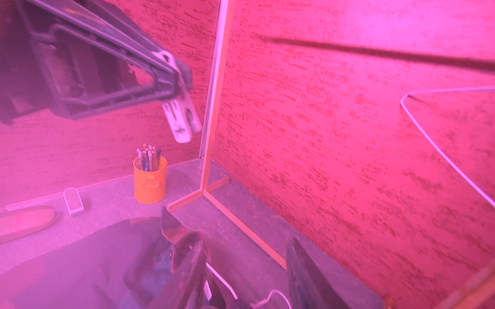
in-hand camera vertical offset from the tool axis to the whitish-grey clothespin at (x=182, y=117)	Up: 53 millimetres.
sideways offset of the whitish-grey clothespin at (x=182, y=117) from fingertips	Left: 44 millimetres.
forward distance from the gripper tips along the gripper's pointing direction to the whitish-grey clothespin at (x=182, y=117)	55 millimetres.
